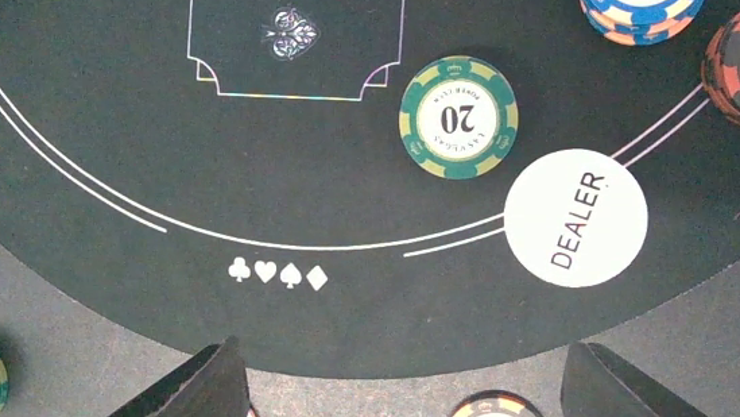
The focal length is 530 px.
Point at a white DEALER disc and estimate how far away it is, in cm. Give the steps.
Pixel: (576, 217)
Endpoints: (503, 218), (647, 218)
Span in the image = 647 − 503 = 144 px
Physical span ≈ 4.8 cm
Depth = focal length × physical span / span in the image = 530 × 4.8 / 144 = 17.7 cm
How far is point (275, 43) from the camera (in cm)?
20.4
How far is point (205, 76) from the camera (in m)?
0.210
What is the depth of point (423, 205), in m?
0.195
